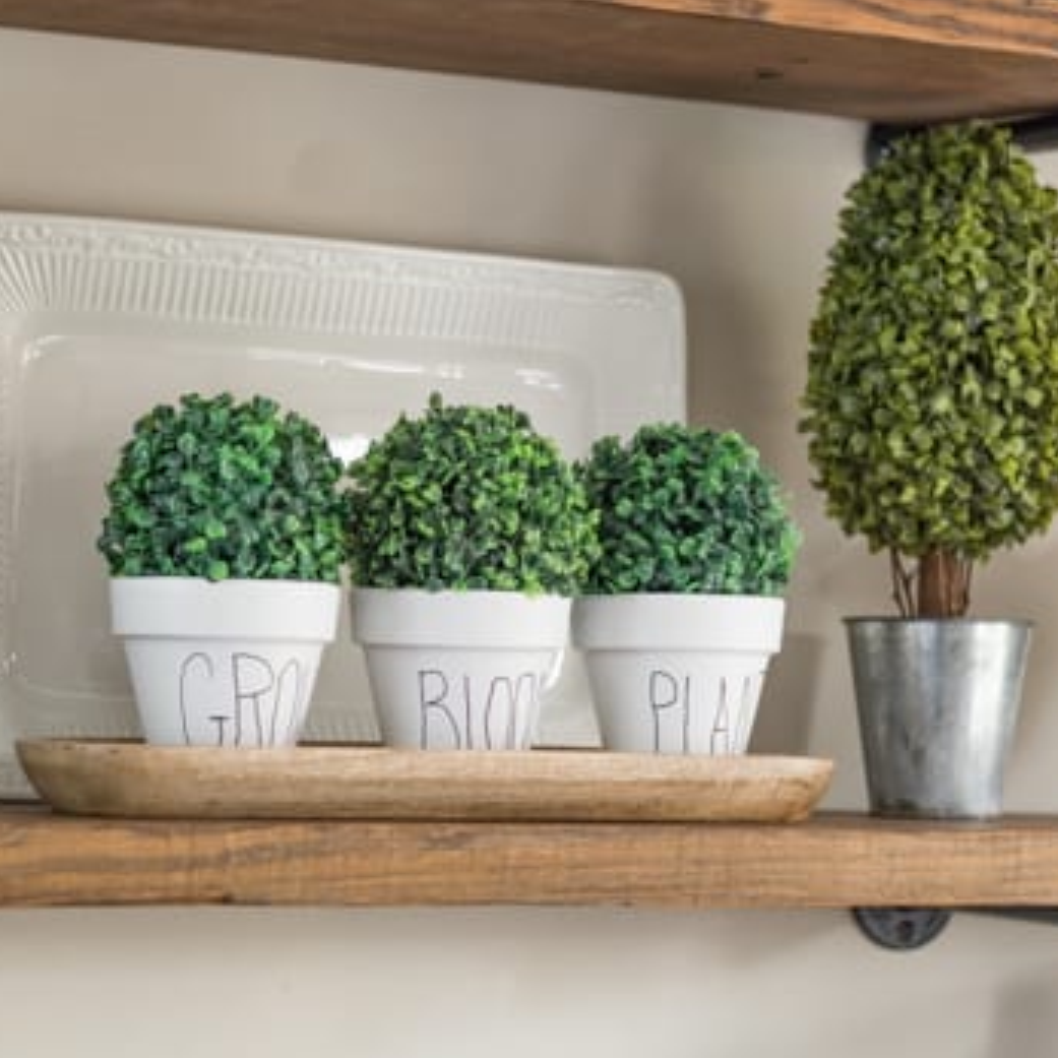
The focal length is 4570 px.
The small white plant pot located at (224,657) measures 0.09m across.
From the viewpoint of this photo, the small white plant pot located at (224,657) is 2.16m away.
